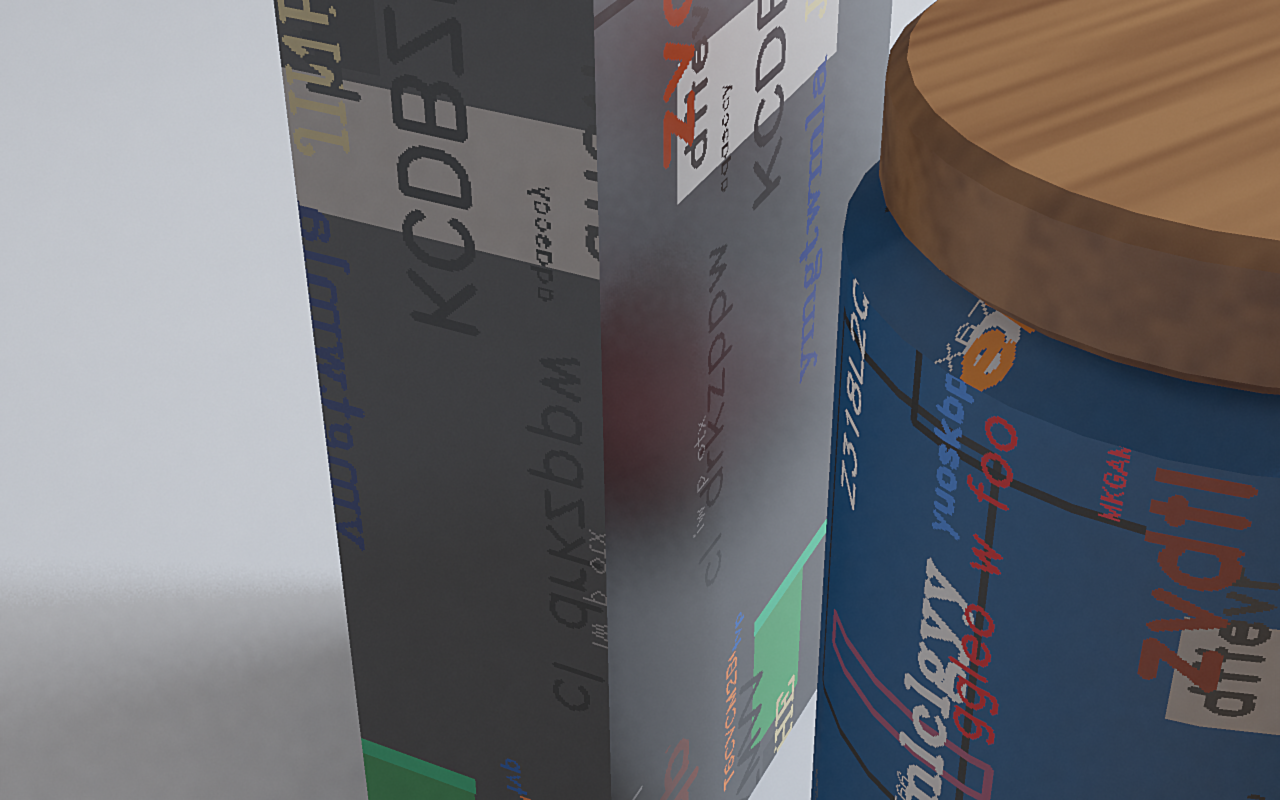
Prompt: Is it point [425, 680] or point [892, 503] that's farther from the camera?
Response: point [425, 680]

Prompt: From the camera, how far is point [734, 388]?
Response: The camera is 0.259m from point [734, 388].

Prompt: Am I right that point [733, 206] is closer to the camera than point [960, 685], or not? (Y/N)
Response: N

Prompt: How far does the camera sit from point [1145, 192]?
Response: I'd say 0.166m.

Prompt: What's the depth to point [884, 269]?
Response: Close to 0.191m.

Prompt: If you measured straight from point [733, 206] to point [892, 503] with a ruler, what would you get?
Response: About 0.061m, straight-line.

